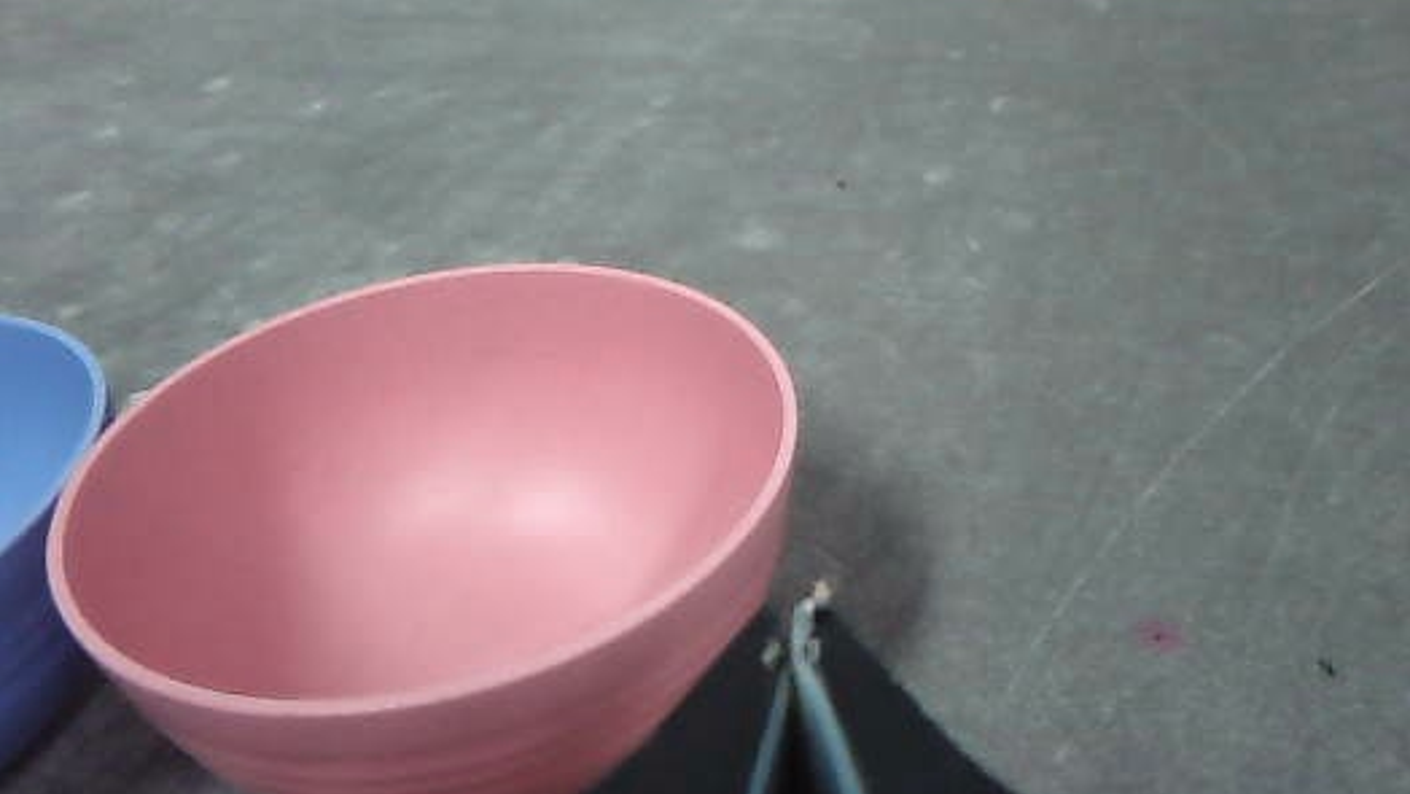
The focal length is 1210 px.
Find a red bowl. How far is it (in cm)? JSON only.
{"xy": [410, 553], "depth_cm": 31.1}
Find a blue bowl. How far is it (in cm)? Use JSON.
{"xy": [9, 394], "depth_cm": 31.0}
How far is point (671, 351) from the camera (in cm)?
30.0
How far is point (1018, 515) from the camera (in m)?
0.330
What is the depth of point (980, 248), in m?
0.452
